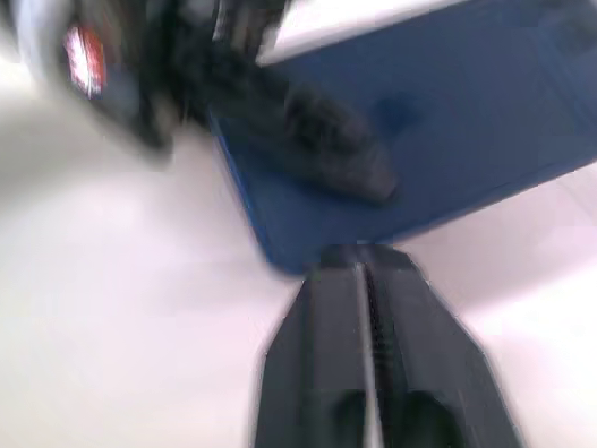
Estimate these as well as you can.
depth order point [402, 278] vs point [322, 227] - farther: point [322, 227]
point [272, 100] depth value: 135 mm
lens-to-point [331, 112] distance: 136 mm
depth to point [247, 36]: 157 mm
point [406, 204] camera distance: 134 mm
